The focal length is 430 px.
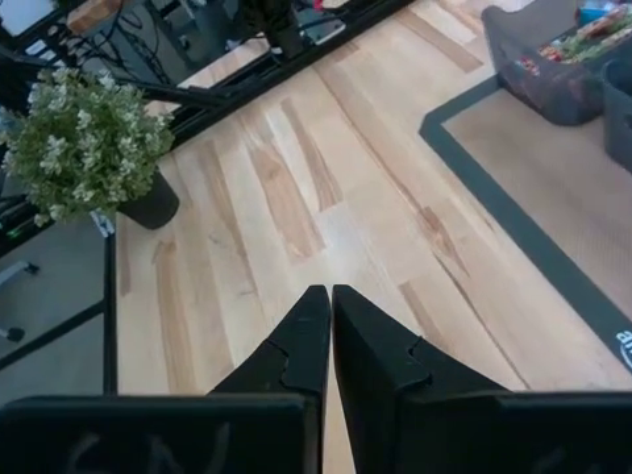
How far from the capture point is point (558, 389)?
0.308 m

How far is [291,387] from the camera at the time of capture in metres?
0.059

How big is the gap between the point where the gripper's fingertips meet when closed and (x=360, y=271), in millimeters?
316

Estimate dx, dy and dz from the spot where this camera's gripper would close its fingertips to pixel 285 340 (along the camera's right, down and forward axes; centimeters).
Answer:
(-1.1, 0.0, -3.5)

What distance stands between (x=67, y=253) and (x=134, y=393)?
6.659 ft

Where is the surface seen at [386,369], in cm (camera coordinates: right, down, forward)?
(1.1, 2.0, 6.7)

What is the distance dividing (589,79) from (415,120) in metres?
0.179

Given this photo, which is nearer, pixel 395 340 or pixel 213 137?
pixel 395 340

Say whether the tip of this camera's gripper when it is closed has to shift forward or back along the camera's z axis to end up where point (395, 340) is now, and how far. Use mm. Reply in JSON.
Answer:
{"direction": "back", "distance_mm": 33}

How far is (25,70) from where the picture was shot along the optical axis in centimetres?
52.4

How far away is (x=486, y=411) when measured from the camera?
0.041m

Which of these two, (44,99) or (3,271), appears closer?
(44,99)

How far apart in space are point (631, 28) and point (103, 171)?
53.6 centimetres

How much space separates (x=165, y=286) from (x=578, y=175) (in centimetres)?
45.2

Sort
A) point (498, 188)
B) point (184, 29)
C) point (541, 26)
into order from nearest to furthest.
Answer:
point (498, 188) < point (541, 26) < point (184, 29)

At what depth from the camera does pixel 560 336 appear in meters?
0.326

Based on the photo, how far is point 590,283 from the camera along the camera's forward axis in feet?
1.108

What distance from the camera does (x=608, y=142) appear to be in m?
0.377

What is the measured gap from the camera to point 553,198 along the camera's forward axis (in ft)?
1.273

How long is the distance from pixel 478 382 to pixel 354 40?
2.191ft

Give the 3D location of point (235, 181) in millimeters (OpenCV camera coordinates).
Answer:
(-110, -76, 577)

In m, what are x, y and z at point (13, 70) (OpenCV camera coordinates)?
(-0.381, -0.210, 0.517)

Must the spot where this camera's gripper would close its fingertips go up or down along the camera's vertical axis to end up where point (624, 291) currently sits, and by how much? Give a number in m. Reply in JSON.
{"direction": "down", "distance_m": 0.023}

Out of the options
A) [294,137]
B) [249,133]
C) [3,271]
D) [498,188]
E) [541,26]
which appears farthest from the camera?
[3,271]

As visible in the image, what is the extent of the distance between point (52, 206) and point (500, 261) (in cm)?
46.4

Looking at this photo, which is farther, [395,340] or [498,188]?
[498,188]

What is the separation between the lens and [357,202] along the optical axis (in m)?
0.473
